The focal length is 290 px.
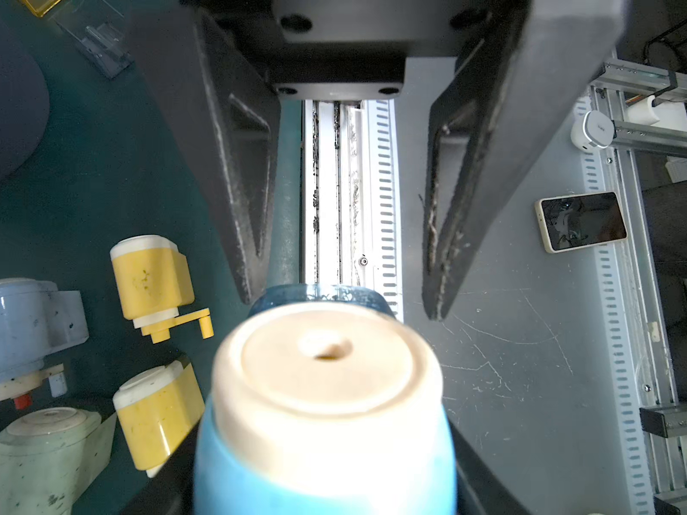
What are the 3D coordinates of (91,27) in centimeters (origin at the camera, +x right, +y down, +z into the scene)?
(-29.7, -25.5, 30.7)

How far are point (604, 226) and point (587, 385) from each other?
0.227 m

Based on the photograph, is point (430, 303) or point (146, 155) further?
point (146, 155)

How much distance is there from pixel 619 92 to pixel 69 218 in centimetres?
86.8

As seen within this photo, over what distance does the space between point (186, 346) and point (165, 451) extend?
10.3 centimetres

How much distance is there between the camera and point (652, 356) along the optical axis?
19.40 inches

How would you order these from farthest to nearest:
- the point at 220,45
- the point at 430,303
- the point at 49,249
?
the point at 49,249, the point at 430,303, the point at 220,45

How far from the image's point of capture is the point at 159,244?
24.0 centimetres

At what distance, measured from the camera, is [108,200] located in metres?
0.294

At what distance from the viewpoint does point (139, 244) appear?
229 mm

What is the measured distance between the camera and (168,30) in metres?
0.058

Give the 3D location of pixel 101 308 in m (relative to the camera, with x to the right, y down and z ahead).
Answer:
(-0.253, 0.050, 0.283)

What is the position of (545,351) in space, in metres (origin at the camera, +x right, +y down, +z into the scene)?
(0.281, 0.123, 0.435)

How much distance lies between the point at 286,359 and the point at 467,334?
0.389 meters

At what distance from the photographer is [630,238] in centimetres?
51.5

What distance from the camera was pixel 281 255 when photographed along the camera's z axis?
346 mm

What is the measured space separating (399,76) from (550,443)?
1.638ft

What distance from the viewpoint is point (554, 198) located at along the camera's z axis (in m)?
0.465

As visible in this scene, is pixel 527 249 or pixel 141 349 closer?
pixel 141 349

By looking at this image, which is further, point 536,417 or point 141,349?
point 536,417

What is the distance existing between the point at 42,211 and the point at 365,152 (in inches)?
14.77

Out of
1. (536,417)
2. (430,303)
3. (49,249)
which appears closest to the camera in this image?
(430,303)

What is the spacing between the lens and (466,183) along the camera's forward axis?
7.3 centimetres
